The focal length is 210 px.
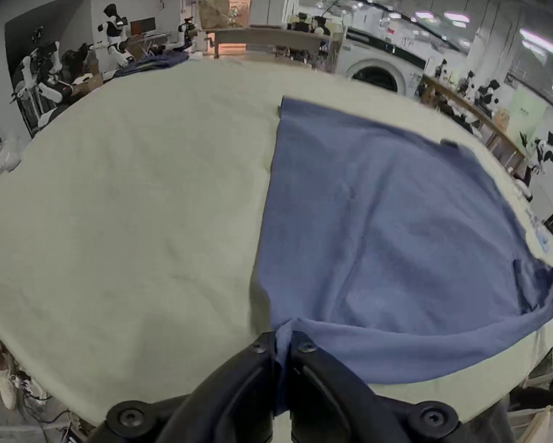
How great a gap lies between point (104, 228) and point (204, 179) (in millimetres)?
122

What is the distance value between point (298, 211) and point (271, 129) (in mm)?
169

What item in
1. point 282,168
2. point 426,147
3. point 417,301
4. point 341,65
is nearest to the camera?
point 417,301

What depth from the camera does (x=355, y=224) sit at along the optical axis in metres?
0.204

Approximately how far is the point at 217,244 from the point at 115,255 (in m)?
0.102

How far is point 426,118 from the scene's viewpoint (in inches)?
24.06

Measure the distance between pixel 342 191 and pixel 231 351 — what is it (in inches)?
7.93

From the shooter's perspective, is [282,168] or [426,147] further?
[426,147]

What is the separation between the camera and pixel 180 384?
110mm

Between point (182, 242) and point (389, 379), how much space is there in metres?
0.205

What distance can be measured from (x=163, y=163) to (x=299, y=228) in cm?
18.6

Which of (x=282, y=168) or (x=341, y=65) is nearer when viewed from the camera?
(x=282, y=168)

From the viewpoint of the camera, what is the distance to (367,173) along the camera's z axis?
0.880 feet

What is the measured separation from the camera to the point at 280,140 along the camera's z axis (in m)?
0.283

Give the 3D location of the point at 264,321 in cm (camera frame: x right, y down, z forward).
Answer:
(-0.9, 7.7, 14.8)

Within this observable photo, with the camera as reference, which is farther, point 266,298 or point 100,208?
point 100,208

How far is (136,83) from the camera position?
0.474 m

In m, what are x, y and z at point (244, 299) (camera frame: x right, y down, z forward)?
(-0.025, 0.061, 0.154)

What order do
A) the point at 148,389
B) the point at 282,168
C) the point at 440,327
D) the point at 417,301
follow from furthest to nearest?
the point at 282,168 > the point at 417,301 > the point at 440,327 > the point at 148,389

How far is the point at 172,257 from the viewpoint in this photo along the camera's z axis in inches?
6.43

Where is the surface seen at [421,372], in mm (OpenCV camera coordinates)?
(119, 119, 109)

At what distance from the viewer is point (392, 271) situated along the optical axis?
18.1cm

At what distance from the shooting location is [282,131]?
0.299 meters
